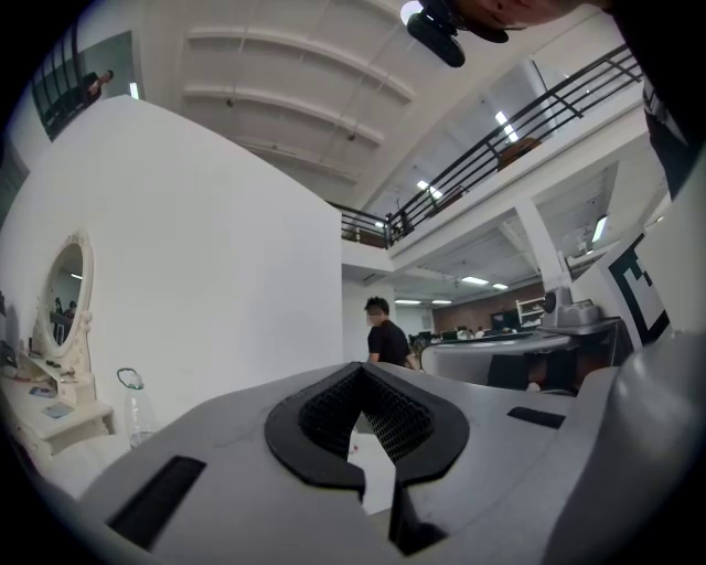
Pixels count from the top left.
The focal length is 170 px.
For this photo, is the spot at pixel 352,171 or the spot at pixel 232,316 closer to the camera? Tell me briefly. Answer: The spot at pixel 232,316, by the look of it.
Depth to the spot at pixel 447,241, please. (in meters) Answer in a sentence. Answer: The camera is 2.03 m from the spot at pixel 447,241.
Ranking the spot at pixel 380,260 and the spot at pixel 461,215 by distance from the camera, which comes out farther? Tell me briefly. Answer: The spot at pixel 380,260, by depth.
